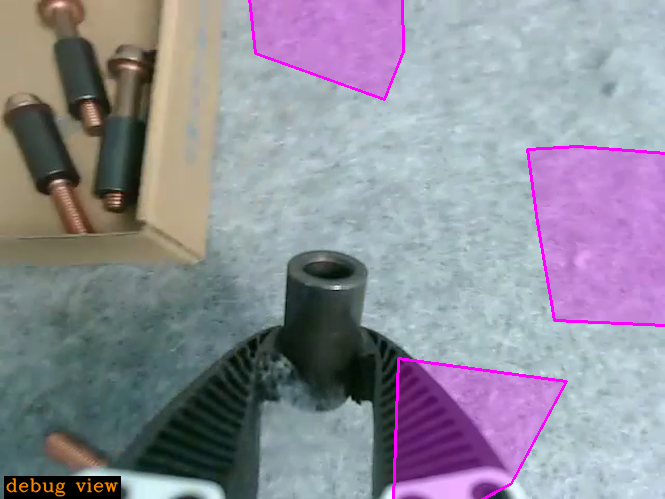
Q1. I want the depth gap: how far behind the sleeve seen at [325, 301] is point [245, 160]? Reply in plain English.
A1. That's about 110 mm.

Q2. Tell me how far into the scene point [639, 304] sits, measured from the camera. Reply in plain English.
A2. 189 mm, roughly.

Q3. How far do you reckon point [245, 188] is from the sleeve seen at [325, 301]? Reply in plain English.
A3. It's about 120 mm.

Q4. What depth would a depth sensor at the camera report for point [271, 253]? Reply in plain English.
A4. The depth is 201 mm.

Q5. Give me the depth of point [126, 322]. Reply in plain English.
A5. 197 mm, roughly.

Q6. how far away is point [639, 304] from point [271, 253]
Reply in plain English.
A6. My estimate is 151 mm.

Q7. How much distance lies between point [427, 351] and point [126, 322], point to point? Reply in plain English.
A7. I'd say 125 mm.

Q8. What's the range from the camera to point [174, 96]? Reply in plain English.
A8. Approximately 168 mm.

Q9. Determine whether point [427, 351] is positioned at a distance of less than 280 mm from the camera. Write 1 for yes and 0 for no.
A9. 1

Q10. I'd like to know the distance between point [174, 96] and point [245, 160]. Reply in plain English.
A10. Straight line: 49 mm.

